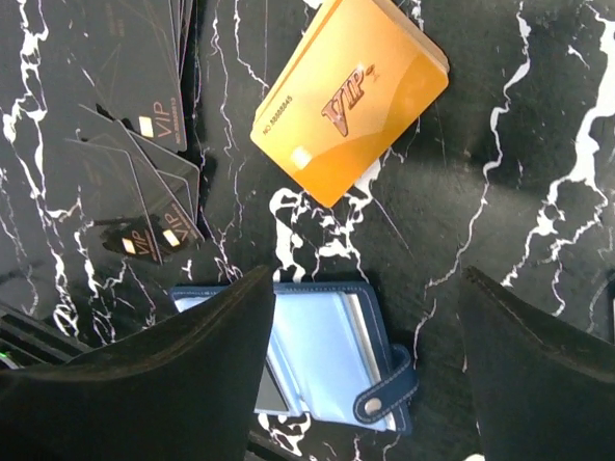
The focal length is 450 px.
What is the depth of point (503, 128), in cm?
19.2
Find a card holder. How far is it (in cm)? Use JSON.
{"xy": [343, 377], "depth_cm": 26.8}
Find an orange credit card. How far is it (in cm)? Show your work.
Pixel: (362, 79)
Edges: (272, 158), (406, 17)
Size in the image = sqrt((406 - 272)^2 + (158 - 17)^2) = 195 px
True size ≈ 9.0 cm
Distance from the camera = focal length * true size / size in the image = 450 * 9.0 / 195 = 20.8 cm
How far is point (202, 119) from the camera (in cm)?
24.8
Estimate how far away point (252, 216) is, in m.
0.262
